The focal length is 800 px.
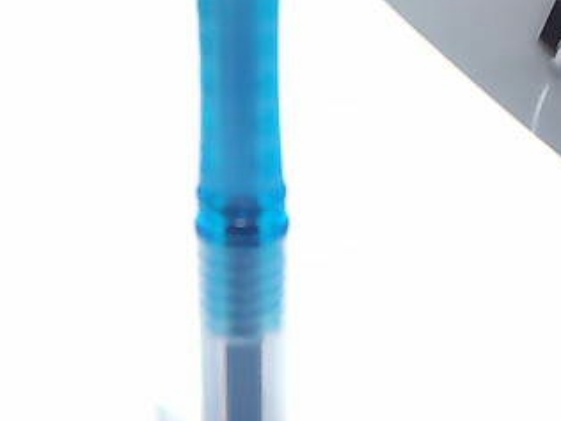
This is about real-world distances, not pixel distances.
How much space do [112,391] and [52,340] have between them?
0.129 feet

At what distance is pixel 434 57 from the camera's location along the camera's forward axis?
18.46 inches

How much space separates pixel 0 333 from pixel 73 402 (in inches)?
1.98

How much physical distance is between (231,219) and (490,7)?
2.917 feet

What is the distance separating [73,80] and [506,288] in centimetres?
26.3

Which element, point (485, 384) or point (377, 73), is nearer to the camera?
point (485, 384)

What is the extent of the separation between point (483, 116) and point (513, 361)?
14.0cm

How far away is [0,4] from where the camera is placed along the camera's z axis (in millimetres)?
480

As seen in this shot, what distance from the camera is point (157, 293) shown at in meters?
0.404

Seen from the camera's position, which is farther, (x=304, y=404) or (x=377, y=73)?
(x=377, y=73)

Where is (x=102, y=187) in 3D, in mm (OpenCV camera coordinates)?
(-94, -12, 430)

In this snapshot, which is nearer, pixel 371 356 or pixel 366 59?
pixel 371 356

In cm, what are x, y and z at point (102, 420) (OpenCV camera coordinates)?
(-8.0, 9.4, 37.7)

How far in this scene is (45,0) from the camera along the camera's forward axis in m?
0.483

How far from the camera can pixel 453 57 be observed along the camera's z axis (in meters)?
1.023

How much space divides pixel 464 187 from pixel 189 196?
147 millimetres

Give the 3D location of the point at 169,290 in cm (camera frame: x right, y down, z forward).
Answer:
(-5.5, 3.9, 40.5)

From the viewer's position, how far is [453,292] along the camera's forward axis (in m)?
0.405

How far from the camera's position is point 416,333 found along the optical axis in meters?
0.396

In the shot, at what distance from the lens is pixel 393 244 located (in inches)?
16.43

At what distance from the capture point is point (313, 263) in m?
0.412
